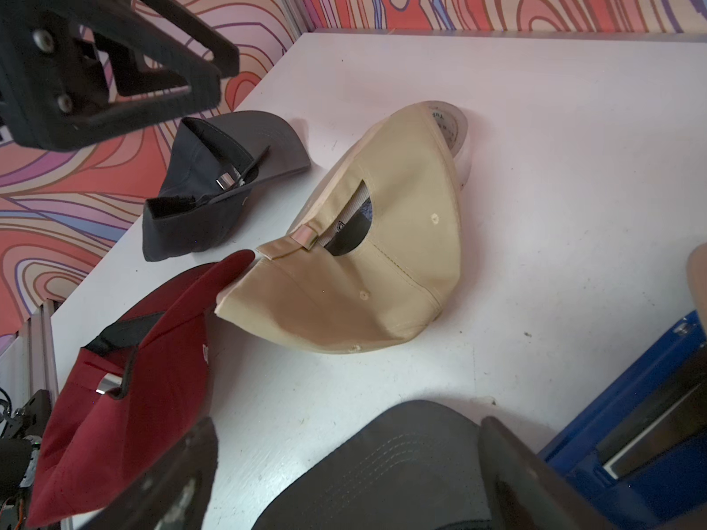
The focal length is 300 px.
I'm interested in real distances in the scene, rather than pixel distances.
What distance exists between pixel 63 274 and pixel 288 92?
0.53 metres

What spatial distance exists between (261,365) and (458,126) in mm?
289

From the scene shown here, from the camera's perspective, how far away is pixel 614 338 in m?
0.20

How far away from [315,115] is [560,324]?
0.42 m

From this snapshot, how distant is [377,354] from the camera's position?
0.26 meters

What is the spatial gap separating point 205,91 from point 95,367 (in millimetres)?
298

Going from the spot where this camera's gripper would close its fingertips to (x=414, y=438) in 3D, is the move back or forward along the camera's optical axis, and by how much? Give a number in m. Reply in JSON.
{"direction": "forward", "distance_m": 0.112}

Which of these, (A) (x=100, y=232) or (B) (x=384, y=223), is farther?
(A) (x=100, y=232)

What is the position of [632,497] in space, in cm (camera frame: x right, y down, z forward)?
(14.4, 11.1, 15.4)

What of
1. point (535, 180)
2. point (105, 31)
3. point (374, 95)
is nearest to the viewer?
point (105, 31)

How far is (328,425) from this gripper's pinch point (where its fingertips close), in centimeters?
17.2

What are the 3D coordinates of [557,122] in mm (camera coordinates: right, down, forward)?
(199, -130, 291)

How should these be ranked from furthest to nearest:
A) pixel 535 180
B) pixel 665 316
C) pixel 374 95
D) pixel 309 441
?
pixel 374 95, pixel 535 180, pixel 309 441, pixel 665 316

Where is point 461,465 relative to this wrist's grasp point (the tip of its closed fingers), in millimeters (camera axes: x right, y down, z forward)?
(67, 66, 90)

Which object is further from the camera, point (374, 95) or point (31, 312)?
point (31, 312)

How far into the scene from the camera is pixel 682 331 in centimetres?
17.0

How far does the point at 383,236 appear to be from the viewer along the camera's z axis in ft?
0.89

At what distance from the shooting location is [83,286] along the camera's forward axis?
1.703 ft

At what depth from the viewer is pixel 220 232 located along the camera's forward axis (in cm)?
38.1

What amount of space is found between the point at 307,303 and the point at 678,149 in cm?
31.3

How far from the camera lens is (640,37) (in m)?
0.30

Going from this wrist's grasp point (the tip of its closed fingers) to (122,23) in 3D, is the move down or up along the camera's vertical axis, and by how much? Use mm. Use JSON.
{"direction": "up", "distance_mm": 147}

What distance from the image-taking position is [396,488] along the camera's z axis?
196 mm

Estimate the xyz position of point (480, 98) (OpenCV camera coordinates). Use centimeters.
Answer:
(14.7, -18.1, 34.7)

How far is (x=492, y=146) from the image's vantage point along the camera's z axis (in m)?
0.31

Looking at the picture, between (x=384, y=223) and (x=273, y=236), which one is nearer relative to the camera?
(x=384, y=223)

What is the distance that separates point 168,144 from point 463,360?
0.63 metres
